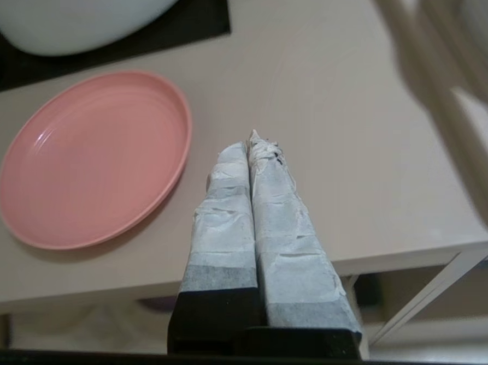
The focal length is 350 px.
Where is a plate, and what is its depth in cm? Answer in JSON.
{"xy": [94, 157], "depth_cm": 35.5}
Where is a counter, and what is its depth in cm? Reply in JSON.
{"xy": [332, 136], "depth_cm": 30.0}
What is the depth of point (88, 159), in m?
0.357
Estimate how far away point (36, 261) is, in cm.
31.0
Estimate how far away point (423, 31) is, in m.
0.300
